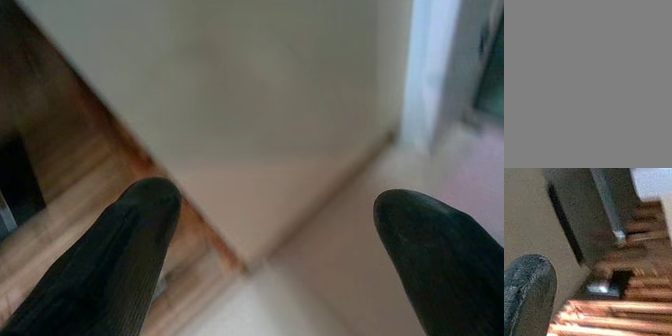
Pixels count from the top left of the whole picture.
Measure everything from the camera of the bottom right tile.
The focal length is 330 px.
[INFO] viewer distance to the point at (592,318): 80.4 cm
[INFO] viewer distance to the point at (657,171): 33.2 cm
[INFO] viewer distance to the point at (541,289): 8.8 cm
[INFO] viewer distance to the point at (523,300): 7.3 cm
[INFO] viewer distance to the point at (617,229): 54.1 cm
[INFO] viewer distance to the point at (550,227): 43.0 cm
